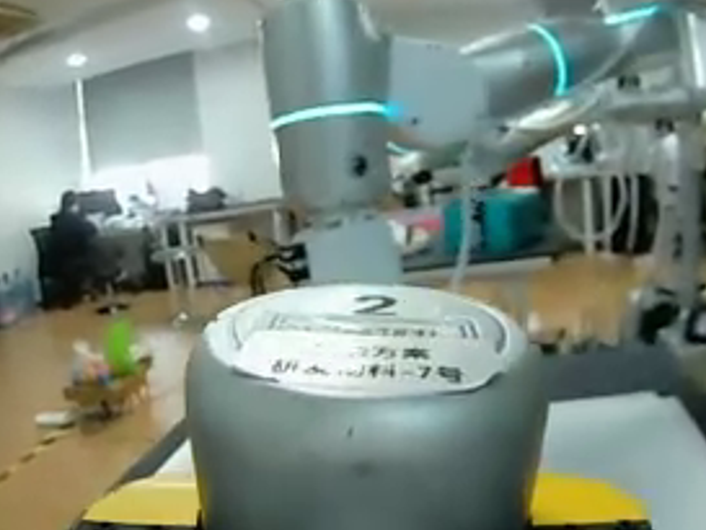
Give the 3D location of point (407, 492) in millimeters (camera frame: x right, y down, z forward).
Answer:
(7, 29, 65)

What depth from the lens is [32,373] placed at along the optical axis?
322.2 cm

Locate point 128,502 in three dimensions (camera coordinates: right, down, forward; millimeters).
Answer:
(-43, 45, 90)

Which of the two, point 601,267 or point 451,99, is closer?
point 451,99

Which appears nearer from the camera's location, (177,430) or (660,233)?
(177,430)

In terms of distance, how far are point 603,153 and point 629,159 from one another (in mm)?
308

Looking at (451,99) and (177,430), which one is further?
(177,430)

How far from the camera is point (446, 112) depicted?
48.1 centimetres

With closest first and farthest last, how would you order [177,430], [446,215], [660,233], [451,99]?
1. [451,99]
2. [177,430]
3. [446,215]
4. [660,233]

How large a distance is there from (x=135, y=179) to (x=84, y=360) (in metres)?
3.31

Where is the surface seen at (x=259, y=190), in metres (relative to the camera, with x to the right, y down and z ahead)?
(-0.919, -0.733, 5.314)

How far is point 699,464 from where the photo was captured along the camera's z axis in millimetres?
430

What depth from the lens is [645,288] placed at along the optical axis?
224.9 cm

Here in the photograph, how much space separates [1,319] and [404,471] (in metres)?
5.63

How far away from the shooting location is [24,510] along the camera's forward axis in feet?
5.52

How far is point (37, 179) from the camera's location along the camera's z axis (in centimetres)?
500.9

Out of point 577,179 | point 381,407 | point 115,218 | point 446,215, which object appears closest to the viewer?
point 381,407

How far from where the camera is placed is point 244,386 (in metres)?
0.07

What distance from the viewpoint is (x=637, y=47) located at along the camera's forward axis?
0.60 metres

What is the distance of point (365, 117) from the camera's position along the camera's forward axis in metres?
0.43

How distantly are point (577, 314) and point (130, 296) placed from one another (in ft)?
13.73

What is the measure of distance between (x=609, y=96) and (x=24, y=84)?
5.46 m

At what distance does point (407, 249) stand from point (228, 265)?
7.450ft
